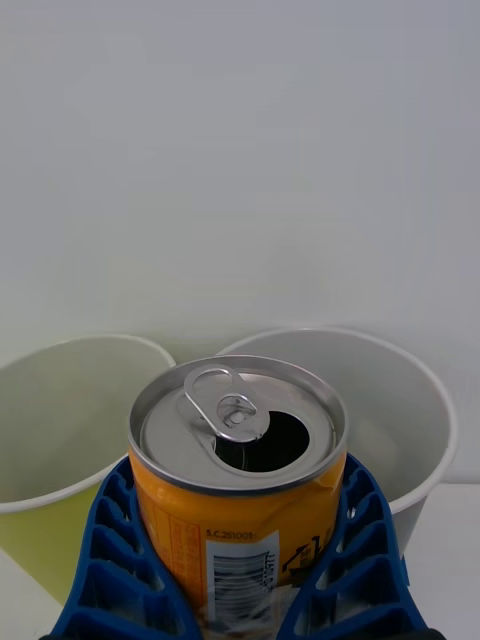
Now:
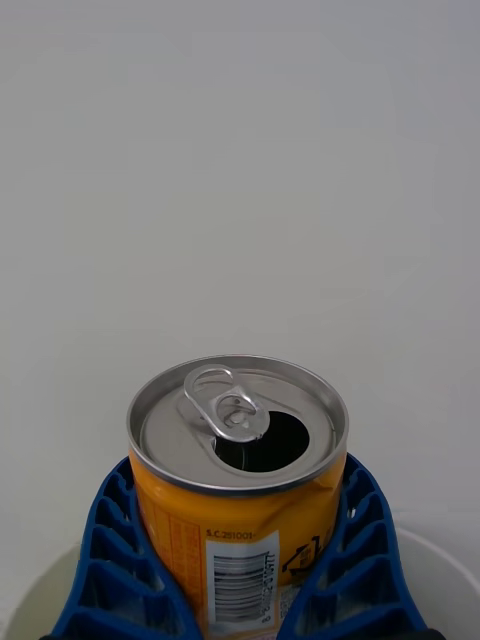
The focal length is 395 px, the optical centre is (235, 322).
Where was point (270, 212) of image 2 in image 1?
out of view
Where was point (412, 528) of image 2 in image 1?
[364, 331]
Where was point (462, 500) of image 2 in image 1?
[416, 298]
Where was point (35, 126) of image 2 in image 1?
out of view
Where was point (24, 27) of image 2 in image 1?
out of view
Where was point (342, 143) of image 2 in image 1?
out of view
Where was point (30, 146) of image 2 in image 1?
out of view
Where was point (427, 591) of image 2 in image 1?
[375, 380]
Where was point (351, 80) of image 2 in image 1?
out of view
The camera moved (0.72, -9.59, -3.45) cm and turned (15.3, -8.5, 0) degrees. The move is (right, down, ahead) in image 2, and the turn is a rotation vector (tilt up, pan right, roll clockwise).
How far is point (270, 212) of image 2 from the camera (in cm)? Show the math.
In image 1: out of view, so can't triangulate
Estimated depth ≈ 36.4 cm
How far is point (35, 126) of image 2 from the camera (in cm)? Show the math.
In image 1: out of view, so can't triangulate
Estimated depth ≈ 39.0 cm
